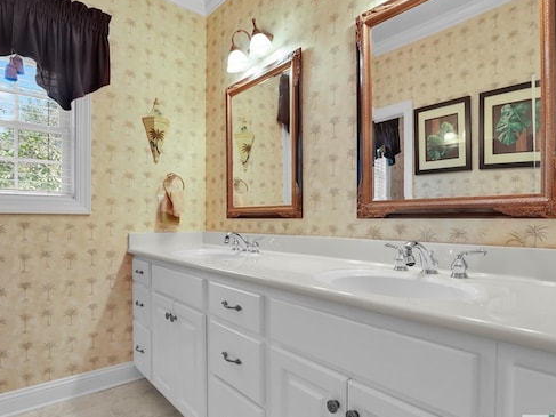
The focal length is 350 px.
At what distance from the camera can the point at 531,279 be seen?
109cm

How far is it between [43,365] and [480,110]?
8.27 feet

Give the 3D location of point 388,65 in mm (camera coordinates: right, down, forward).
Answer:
(469, -603, 1532)

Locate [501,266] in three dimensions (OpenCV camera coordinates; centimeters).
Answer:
(73, 19, 116)

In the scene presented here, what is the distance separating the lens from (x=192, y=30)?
264 centimetres

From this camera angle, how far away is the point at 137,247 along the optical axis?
7.53 feet

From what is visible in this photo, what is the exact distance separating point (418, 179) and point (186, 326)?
1.20 meters

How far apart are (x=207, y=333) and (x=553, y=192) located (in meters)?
1.33

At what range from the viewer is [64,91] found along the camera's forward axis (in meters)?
2.07

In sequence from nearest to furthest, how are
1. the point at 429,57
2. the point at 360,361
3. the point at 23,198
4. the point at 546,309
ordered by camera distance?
1. the point at 546,309
2. the point at 360,361
3. the point at 429,57
4. the point at 23,198

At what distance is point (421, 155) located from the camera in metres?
1.42

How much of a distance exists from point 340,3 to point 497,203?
118 centimetres

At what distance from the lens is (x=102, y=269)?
86.7 inches

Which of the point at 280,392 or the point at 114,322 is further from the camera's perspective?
the point at 114,322

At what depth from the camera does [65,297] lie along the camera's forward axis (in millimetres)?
2081

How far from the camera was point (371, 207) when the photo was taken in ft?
5.14

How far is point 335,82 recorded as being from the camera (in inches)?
68.7

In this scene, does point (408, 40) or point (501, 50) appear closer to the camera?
point (501, 50)

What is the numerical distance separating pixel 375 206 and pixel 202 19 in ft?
6.74

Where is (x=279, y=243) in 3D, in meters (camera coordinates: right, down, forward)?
(0.01, 0.20, 1.97)

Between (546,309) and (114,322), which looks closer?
(546,309)

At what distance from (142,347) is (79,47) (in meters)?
1.83

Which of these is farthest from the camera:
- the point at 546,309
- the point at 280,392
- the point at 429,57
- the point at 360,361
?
the point at 429,57
